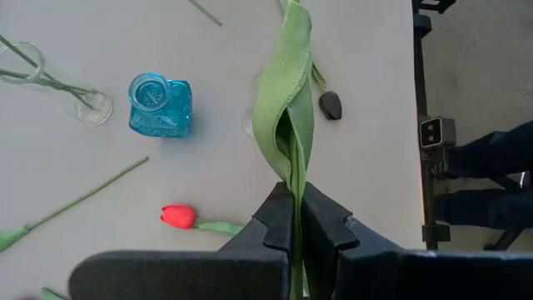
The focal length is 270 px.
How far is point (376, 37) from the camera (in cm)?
48.0
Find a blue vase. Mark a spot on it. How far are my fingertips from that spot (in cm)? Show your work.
Where the fingertips would meet: pixel (293, 200), depth ≈ 11.0 cm
Blue vase: pixel (160, 96), depth ≈ 29.8 cm
Ahead = object depth − fingertip depth = 29.8 − 11.0 = 18.8 cm
Right of the fingertips ≈ -13.0 cm
Down from the fingertips ≈ -8.2 cm
Total distance = √(ahead² + right² + down²) = √(18.8² + (-13.0)² + (-8.2)²) = 24.3 cm
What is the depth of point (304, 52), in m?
0.10
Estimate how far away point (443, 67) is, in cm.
146.3
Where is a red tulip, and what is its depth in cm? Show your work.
Location: (178, 216)
Edges: (161, 217), (195, 217)
Apparent size = 195 − 161 = 34 px
Actual size ≈ 4.5 cm
Depth = focal length × actual size ÷ apparent size = 270 × 4.5 ÷ 34 = 35.7 cm
